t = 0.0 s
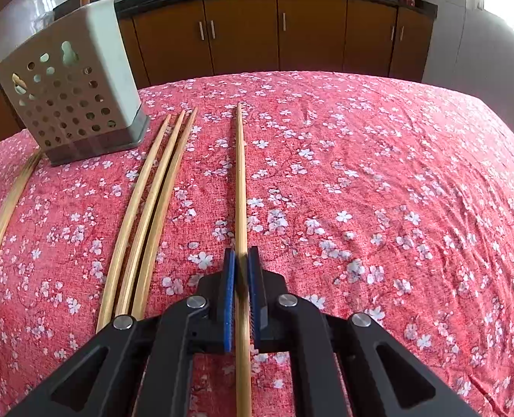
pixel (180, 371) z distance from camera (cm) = 4.9
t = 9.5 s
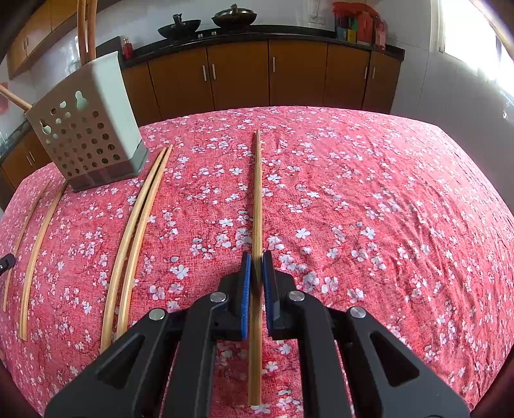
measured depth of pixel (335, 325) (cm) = 6.6
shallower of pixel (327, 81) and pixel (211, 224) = pixel (211, 224)
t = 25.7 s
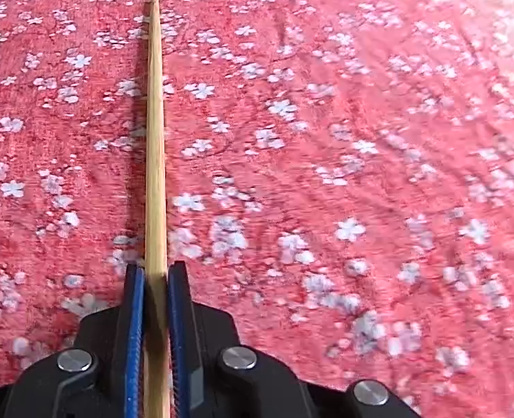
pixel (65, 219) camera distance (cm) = 13.9
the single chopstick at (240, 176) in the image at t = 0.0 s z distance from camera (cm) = 16.4
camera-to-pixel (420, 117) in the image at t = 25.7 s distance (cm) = 19.1
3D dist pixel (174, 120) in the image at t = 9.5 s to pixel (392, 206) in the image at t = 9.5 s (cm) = 33.0
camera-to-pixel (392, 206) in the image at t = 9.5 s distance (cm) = 15.7
